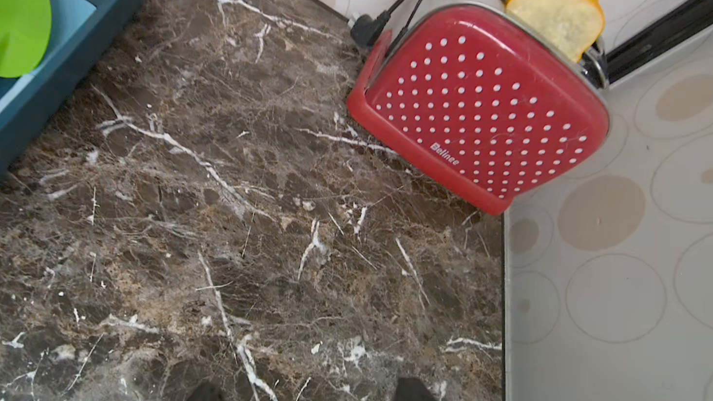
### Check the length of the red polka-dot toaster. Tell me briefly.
Maybe 29.6 cm.

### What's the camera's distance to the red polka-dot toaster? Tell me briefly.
36.2 cm from the camera.

